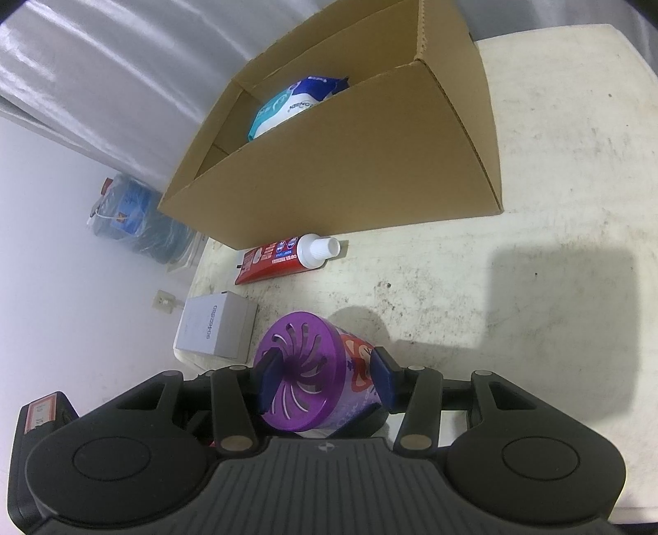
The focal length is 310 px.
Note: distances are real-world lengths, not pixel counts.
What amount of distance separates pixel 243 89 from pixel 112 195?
31.99 inches

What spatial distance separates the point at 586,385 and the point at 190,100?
729 mm

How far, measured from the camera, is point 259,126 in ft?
1.013

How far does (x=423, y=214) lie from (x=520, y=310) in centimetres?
8.6

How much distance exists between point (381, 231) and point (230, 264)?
216 millimetres

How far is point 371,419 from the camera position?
0.470ft

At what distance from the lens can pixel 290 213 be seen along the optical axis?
0.232 m

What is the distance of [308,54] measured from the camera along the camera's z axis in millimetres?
290

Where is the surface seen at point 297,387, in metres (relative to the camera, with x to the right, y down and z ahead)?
(-0.015, 0.047, 0.135)

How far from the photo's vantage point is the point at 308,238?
23.4 centimetres

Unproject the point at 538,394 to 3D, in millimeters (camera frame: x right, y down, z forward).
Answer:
(100, 52, 116)

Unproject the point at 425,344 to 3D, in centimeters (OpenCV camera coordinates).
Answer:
(5.4, 3.4, 16.8)

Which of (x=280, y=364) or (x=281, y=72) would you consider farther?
(x=281, y=72)

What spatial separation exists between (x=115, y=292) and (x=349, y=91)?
4.153 ft

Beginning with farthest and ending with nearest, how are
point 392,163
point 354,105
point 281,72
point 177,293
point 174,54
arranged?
1. point 177,293
2. point 174,54
3. point 281,72
4. point 392,163
5. point 354,105

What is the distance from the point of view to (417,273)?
0.620 ft

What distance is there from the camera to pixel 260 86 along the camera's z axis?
1.142 ft

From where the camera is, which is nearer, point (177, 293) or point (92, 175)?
point (92, 175)

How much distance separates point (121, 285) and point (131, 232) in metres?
0.254

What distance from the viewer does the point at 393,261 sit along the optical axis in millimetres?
205

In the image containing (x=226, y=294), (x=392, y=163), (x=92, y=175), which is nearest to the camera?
(x=392, y=163)

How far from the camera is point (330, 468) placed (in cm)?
4.9

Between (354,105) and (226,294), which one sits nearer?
(354,105)
